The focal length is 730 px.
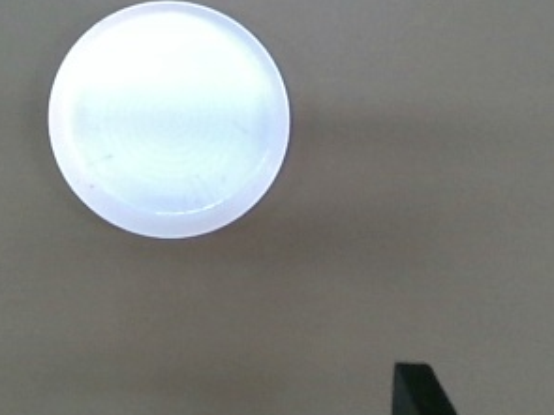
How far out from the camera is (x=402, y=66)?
56.0 cm

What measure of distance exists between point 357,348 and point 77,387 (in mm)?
237

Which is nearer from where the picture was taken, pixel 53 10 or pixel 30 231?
pixel 53 10

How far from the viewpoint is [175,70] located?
54.4cm

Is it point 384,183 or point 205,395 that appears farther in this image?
point 205,395

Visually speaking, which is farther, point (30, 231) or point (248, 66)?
point (30, 231)

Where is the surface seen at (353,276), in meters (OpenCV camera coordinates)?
(0.062, 0.055, 0.609)

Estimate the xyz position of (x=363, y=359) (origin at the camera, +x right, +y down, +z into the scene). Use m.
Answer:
(0.071, 0.125, 0.630)

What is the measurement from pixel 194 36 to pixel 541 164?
29.2cm

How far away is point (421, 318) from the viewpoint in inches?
24.46

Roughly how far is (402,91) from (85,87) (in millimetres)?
245

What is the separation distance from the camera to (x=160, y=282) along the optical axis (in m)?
0.603

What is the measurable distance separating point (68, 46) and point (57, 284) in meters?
0.196

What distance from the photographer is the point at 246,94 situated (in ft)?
1.808

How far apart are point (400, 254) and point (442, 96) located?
0.432 feet

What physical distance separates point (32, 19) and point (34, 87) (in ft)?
0.172

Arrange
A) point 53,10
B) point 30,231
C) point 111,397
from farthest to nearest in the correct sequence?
point 111,397
point 30,231
point 53,10

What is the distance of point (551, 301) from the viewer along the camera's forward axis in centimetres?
62.2

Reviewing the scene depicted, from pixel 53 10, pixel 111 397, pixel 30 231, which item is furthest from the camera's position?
pixel 111 397

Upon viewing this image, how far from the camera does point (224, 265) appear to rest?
60.1 centimetres

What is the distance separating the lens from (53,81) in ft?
1.806

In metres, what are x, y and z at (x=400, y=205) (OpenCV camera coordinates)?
(0.098, -0.003, 0.593)

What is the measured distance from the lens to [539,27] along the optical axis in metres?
0.557
